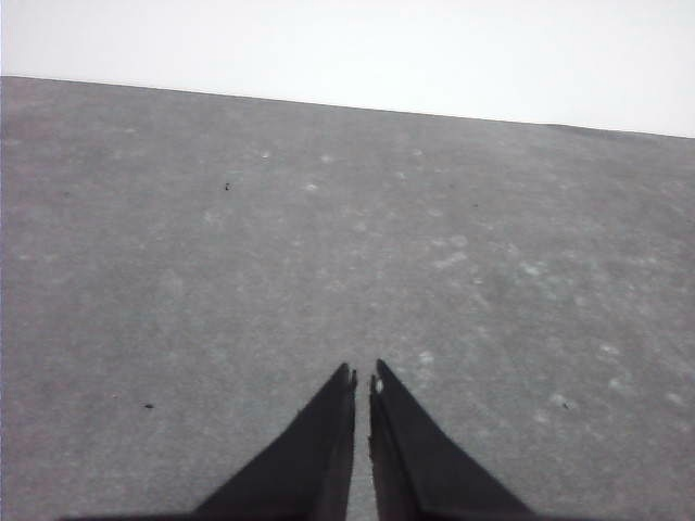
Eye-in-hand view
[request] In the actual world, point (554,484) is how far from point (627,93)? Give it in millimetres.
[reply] Straight line: 660 mm.
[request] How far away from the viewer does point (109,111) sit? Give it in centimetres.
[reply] Approximately 57.6 cm.
